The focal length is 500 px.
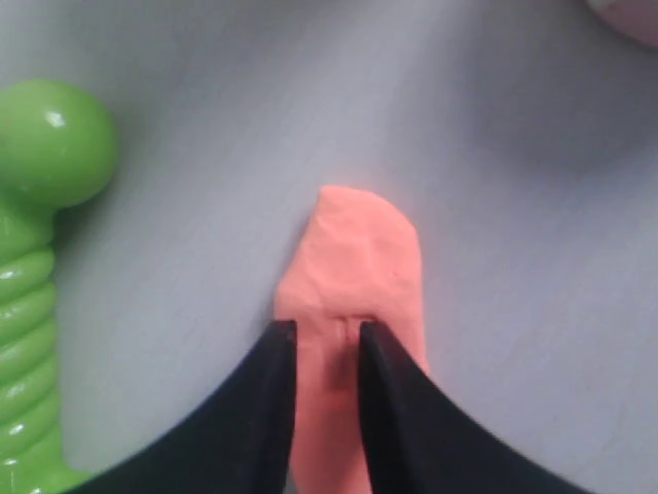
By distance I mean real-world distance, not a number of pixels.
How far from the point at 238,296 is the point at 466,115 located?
0.253 ft

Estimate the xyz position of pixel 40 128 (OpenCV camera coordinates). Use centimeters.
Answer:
(-6.3, -2.1, 11.2)

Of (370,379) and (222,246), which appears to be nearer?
(370,379)

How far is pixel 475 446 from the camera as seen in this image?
70 mm

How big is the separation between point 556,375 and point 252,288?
0.269 ft

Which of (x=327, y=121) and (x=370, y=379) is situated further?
(x=327, y=121)

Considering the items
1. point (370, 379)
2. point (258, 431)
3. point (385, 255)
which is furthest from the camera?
point (385, 255)

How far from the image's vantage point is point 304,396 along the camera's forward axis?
12.1 centimetres

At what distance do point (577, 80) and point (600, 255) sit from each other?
0.142 ft

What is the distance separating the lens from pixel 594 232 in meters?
0.13

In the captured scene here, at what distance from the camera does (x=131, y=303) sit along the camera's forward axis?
0.470 feet

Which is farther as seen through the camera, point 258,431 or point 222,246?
point 222,246

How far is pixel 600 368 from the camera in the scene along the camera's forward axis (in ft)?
0.42

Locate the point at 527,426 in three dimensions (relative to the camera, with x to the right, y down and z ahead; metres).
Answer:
(0.052, 0.052, 0.132)

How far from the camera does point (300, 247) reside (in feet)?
0.41

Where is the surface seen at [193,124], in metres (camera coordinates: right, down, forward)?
(-0.036, -0.027, 0.138)

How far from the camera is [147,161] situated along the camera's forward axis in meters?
0.14

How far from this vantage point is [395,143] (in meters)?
0.13

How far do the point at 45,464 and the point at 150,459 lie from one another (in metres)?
0.09

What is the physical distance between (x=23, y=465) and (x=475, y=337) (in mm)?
117

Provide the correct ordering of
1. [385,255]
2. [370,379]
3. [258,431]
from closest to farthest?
[258,431] < [370,379] < [385,255]

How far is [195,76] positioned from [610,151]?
107 millimetres

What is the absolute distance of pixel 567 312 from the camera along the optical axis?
0.422ft
